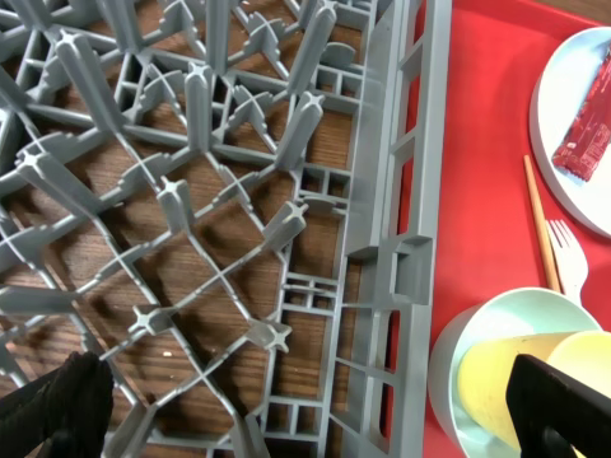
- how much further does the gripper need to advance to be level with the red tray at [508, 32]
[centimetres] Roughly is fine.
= 31
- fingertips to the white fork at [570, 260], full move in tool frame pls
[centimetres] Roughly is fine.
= right 20, down 8 and forward 19
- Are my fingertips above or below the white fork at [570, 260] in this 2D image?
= below
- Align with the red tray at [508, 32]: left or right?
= right
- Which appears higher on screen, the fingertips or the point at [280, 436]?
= the fingertips
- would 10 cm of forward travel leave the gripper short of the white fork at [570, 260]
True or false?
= true
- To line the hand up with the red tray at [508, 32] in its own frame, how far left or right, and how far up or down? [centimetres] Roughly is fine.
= right 17 and up 7
